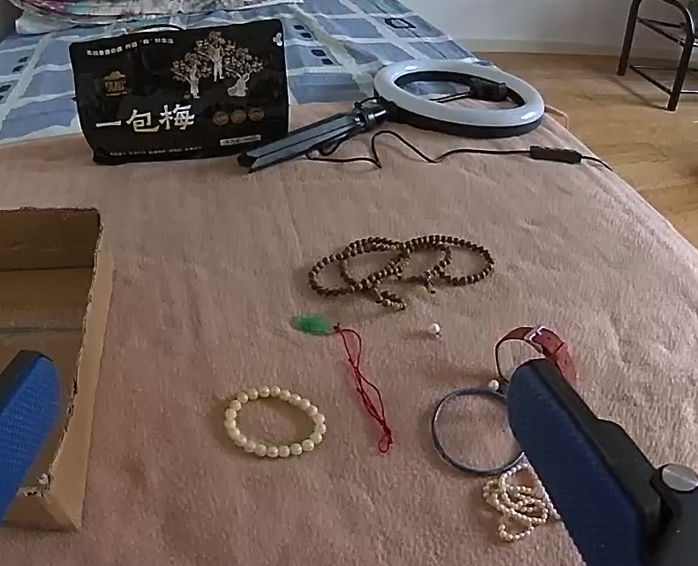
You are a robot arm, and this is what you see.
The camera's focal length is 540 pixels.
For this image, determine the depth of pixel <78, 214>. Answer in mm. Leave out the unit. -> 402
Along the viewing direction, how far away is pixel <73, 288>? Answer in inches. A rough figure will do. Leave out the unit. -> 16
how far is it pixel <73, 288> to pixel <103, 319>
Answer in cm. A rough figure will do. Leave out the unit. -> 6
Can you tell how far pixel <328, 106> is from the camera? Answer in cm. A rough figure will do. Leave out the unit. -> 70
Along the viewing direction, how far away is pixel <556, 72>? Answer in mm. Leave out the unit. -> 1797
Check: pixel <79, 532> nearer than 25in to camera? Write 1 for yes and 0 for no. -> 1
